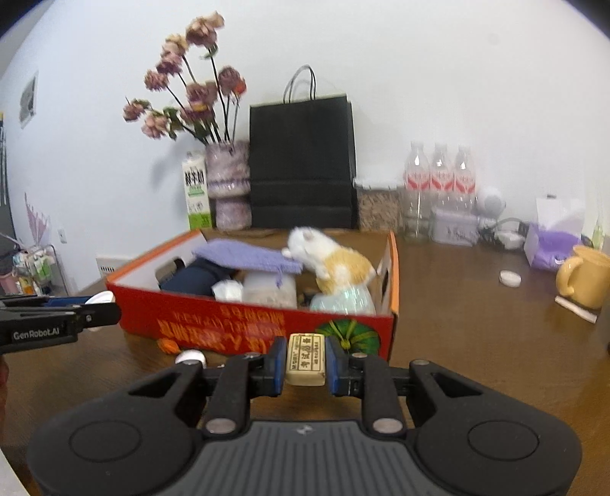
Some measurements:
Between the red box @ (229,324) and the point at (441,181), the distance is 60 cm.
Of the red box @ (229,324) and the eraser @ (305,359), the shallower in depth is the eraser.
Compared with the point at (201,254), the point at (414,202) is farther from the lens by 25 cm.
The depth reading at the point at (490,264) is 46 cm.
